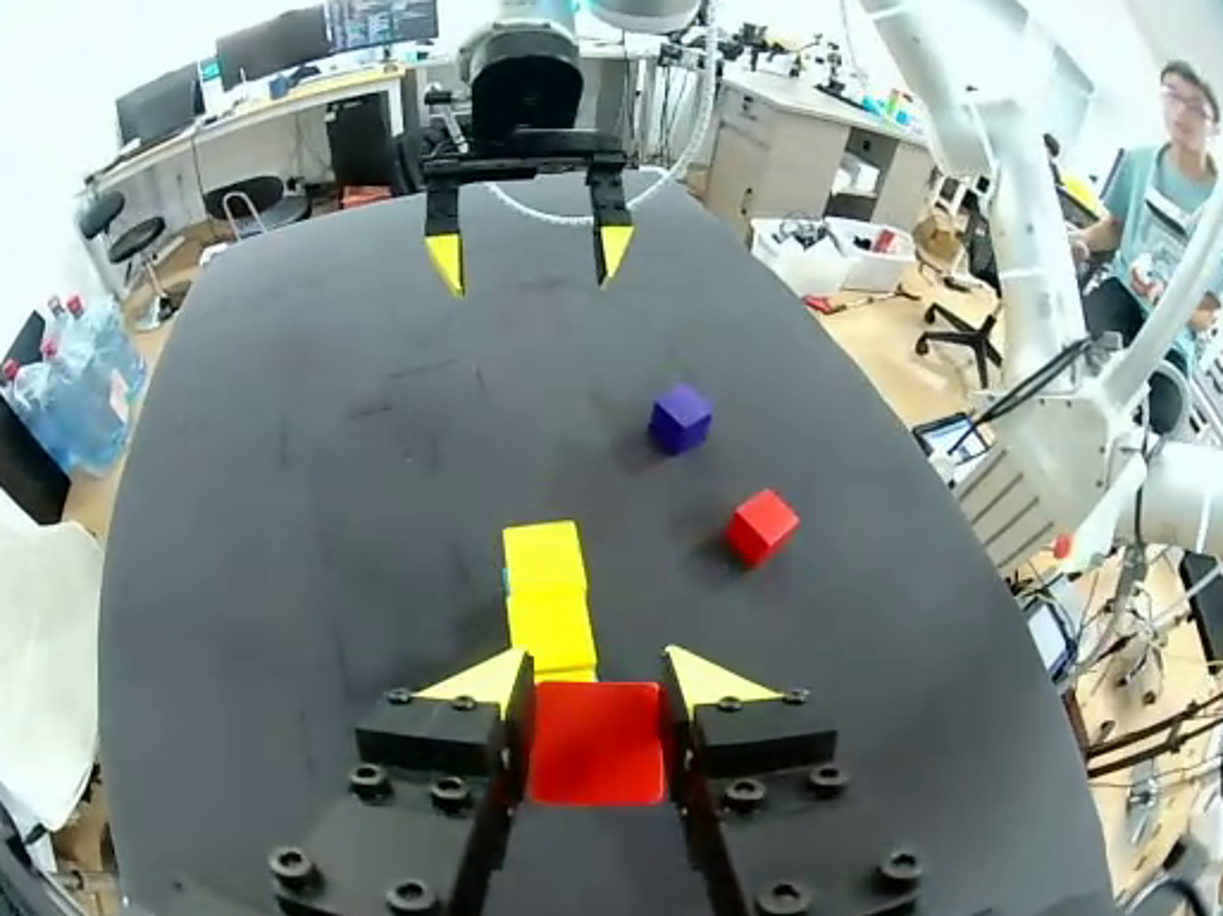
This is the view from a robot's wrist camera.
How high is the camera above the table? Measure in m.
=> 0.273 m.
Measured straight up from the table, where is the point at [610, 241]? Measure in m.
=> 0.125 m.
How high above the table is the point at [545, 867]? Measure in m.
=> 0.000 m.
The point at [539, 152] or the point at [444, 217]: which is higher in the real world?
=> The point at [539, 152].
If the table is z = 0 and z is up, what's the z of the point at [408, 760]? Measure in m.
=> 0.188 m.
